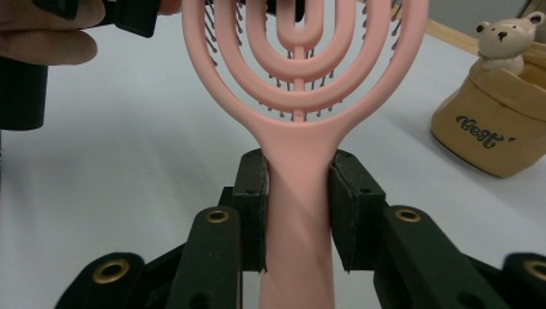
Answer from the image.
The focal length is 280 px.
[request] What depth does the camera see pixel x=156, y=121 at (m)?
[reply] 0.261 m
[request] Along the viewing direction, how far away is the brush handle at x=299, y=213 (m)?
[reply] 0.093 m
[request] Distance from pixel x=79, y=108 to the brush handle at x=299, y=213 (m)?
[reply] 0.273 m
[request] I need to know which of pixel x=166, y=175 and pixel x=128, y=255 is farther from the camera.
[reply] Pixel x=166, y=175
[request] From the camera, how far is pixel x=330, y=119 (m)?
[reply] 0.093 m
